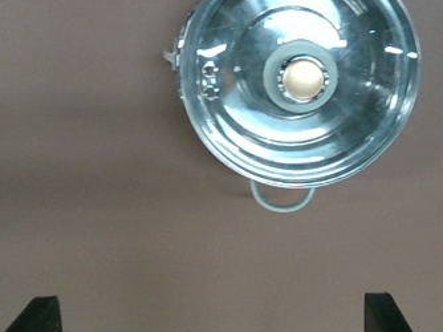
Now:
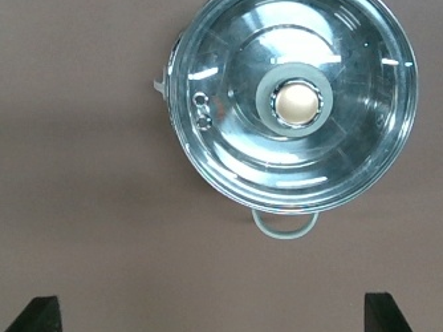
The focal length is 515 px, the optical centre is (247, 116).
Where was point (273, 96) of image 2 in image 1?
[281, 71]
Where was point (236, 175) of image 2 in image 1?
[238, 148]
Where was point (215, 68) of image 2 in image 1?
[224, 44]
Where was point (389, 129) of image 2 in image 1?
[388, 112]
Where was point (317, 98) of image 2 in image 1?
[323, 76]
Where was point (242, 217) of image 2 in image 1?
[239, 192]
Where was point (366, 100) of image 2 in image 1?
[368, 83]
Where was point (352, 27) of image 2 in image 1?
[359, 12]
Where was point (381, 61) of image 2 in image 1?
[384, 49]
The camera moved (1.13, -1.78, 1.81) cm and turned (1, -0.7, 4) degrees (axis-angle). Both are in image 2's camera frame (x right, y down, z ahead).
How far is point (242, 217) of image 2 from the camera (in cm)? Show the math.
Match in image 1: (239, 192)
Lens distortion: small
Without the rotation = (239, 192) rotated by (-1, 0.7, -4) degrees = (251, 201)
Parallax in y = 201 − 217 = -16 px
Pixels from centre = 201 − 116 = 85 px
Depth = (focal length × move down − pixels from centre × move ahead) / parallax = (515 × (-1.78) − 85 × 1.81) / (-16) = (-916.7 − 153.85) / (-16) = -1070.55 / (-16) = 66.9 cm
